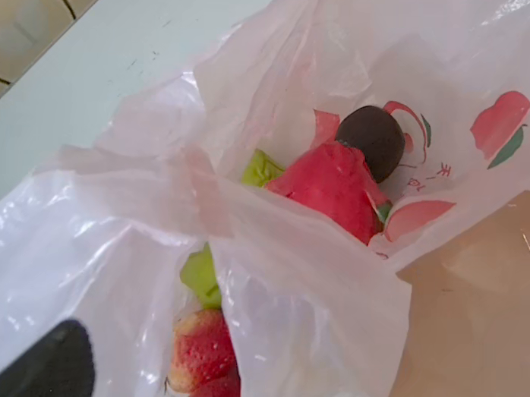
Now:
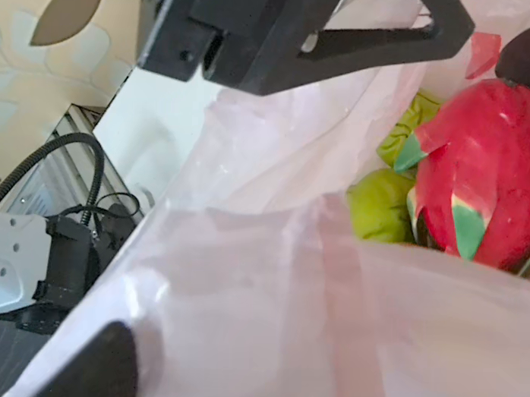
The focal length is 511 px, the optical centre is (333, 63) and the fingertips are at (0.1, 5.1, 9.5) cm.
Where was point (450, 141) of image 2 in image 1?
[295, 190]
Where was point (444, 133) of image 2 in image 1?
[290, 184]
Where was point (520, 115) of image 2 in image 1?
[352, 169]
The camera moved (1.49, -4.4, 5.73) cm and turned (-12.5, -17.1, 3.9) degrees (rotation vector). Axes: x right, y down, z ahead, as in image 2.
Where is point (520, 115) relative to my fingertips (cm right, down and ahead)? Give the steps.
Same point in image 1: (352, 169)
Lens distortion: small, but non-square pixels can throw off triangulation
Depth by eye ≈ 30.8 cm
Right of the camera ≈ 11.3 cm
Down from the camera ≈ 2.9 cm
Offset = (right, down, depth) − fingertips = (11.3, 2.9, 30.8) − (0.1, 5.1, 9.5) = (11.2, -2.2, 21.3) cm
Between the fingers? no
